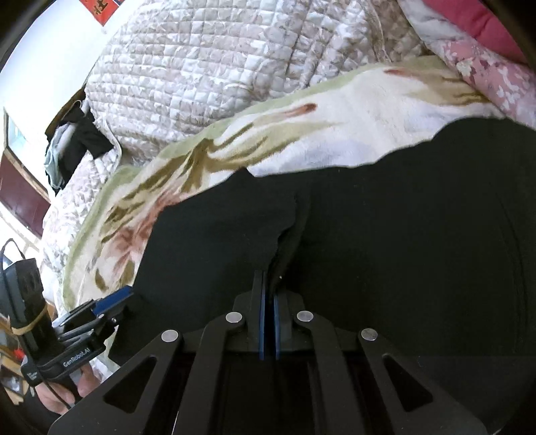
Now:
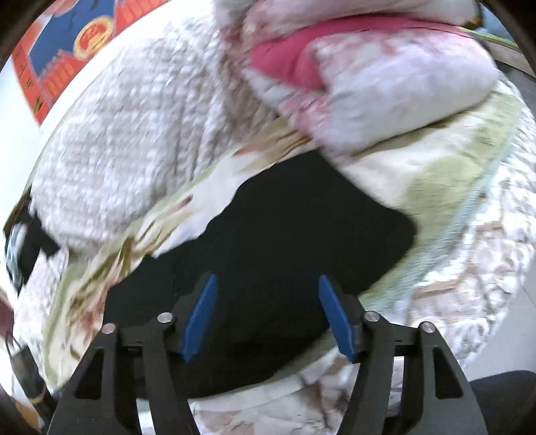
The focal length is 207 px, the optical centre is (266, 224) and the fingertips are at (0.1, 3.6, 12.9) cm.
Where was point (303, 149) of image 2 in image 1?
[488, 109]
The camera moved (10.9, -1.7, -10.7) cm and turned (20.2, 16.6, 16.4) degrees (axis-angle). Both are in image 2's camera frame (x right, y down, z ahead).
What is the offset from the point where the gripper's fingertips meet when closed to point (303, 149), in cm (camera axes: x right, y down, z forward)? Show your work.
Match in image 1: (488, 109)
Lens distortion: too large to triangulate
Depth by eye ~ 32.0 cm
Right of the camera ~ 6.0 cm
Down from the camera ~ -12.4 cm
Offset = (right, down, depth) - fingertips = (6.0, -12.4, 32.0) - (0.1, 3.6, 12.9) = (5.9, -16.0, 19.1) cm
If I closed now, would that point be between the fingertips? no
